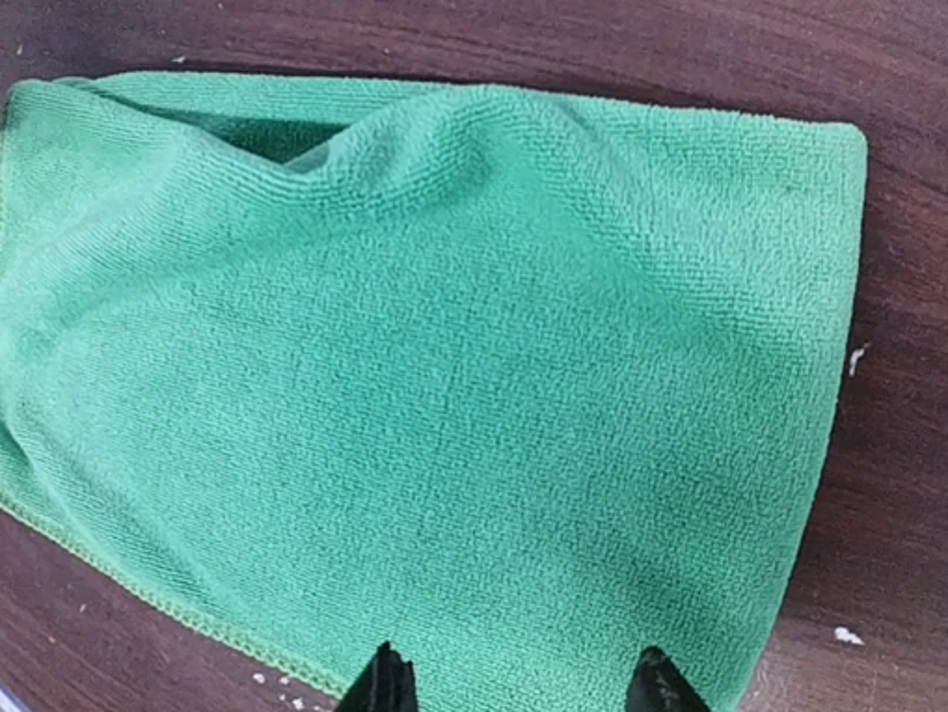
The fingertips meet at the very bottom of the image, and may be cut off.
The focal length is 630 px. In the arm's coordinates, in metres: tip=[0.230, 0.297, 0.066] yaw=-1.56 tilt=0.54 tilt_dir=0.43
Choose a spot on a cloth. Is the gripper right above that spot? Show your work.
Cloth: at (455, 373)
Where the gripper would land: (563, 600)
Gap right in the image ≈ -0.022 m
Gap up in the image ≈ 0.051 m
Image right, in the arm's axes = (cos(yaw), sin(yaw)) = (cos(-1.56), sin(-1.56)) = (0.011, -1.000)
Image up, in the arm's axes = (-sin(yaw), cos(yaw)) = (1.000, 0.011)
Move = gap right × image right + gap up × image up = -0.022 × (0.011, -1.000) + 0.051 × (1.000, 0.011) = (0.051, 0.023) m
Target = tip + move = (0.230, 0.297) + (0.051, 0.023) = (0.281, 0.320) m
Length of the move = √(0.051² + 0.023²) = 0.056 m
Lined up (within 0.02 m)? 0.056 ≥ 0.02, so no
